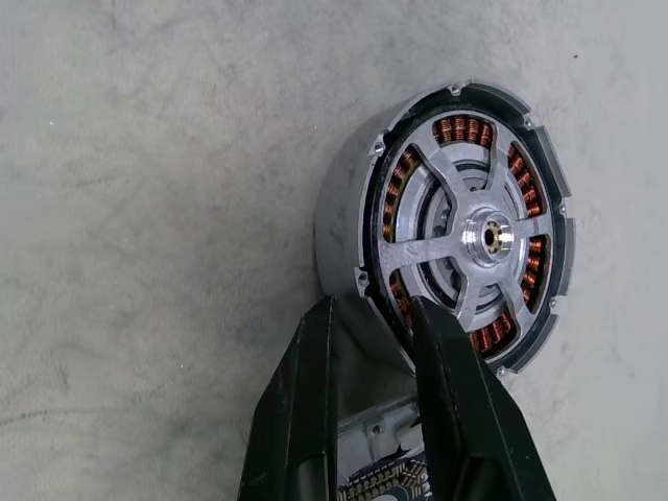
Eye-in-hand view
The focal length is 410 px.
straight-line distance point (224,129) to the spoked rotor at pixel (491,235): 7.7 cm
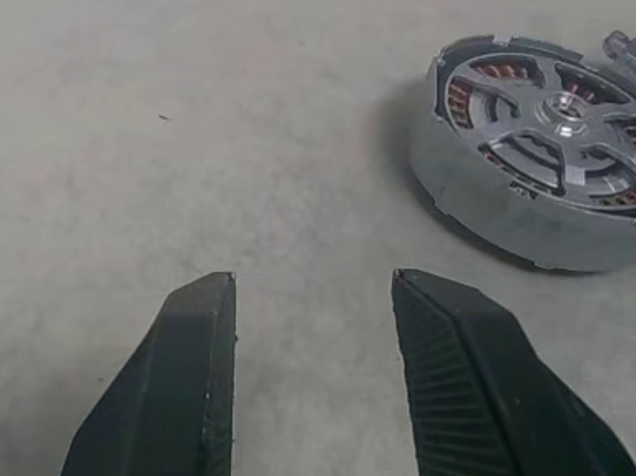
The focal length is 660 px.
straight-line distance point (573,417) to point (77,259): 12.2 cm
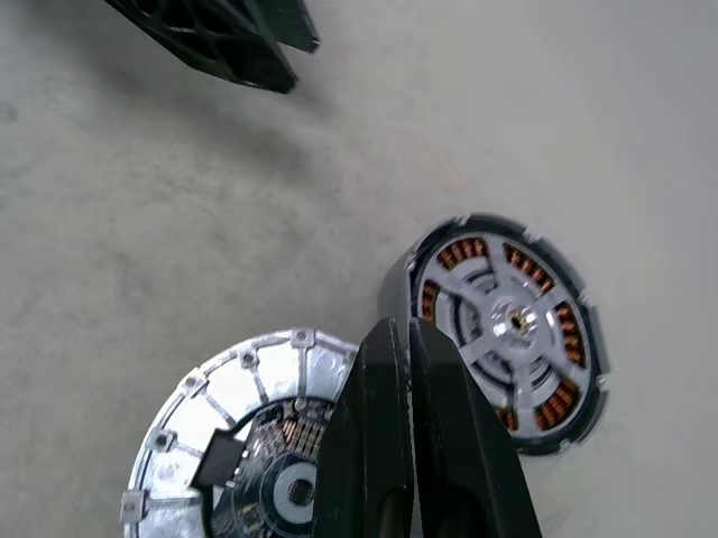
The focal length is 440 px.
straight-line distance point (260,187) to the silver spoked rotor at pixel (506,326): 10.6 cm
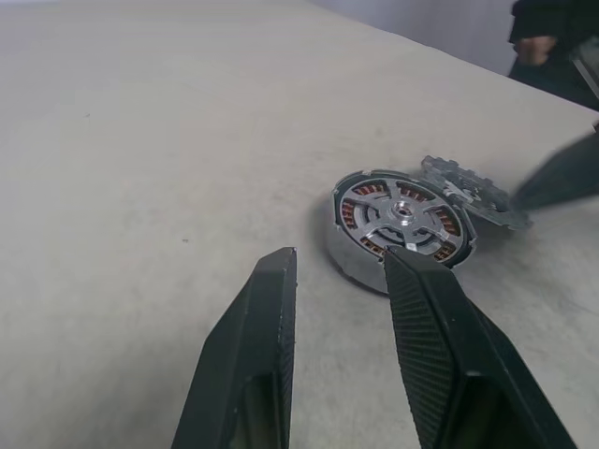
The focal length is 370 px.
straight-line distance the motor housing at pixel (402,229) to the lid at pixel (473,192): 7.0 cm
